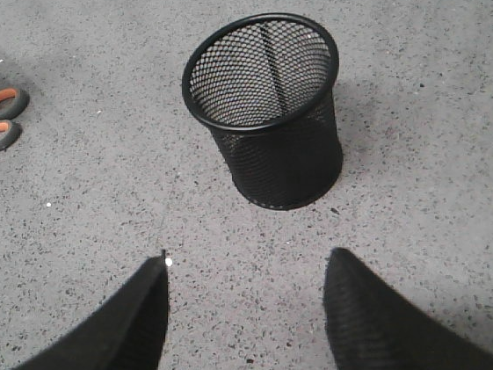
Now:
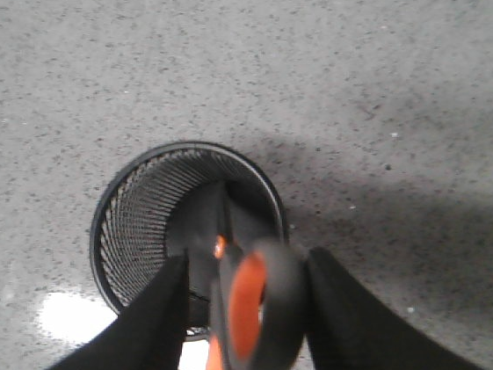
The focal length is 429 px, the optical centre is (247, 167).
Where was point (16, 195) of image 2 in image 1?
[106, 159]
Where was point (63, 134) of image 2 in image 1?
[146, 112]
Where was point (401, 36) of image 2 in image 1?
[412, 5]
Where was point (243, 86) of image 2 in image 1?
hidden
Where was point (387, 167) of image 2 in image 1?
[423, 85]
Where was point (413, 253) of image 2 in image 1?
[463, 140]
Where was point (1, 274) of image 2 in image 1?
[90, 218]
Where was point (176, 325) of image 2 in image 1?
on the gripper
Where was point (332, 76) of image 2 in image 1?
[362, 38]
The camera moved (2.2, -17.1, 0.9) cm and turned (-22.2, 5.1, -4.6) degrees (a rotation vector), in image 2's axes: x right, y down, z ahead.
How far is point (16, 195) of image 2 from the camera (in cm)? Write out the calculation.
In image 1: (106, 159)
Lens distortion: small
Without the rotation = (106, 159) rotated by (22.2, -5.1, 4.6) degrees = (54, -36)
Disparity in y = -36 - 195 = -231 px
Pixels from centre = -36 - 167 = -203 px
Depth = (focal length * move down - pixels from centre * move ahead) / disparity = (429 * (-17.1) - (-203) * 0.9) / (-231) = (-7335.9 - (-182.7)) / (-231) = -7153.2 / (-231) = 31.0 cm
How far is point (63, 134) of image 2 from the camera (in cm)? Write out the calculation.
In image 1: (146, 112)
Lens distortion: small
Without the rotation = (146, 112) rotated by (22.2, -5.1, 4.6) degrees = (99, -92)
Disparity in y = -92 - 134 = -226 px
Pixels from centre = -92 - 167 = -259 px
Depth = (focal length * move down - pixels from centre * move ahead) / disparity = (429 * (-17.1) - (-259) * 0.9) / (-226) = (-7335.9 - (-233.1)) / (-226) = -7102.8 / (-226) = 31.4 cm
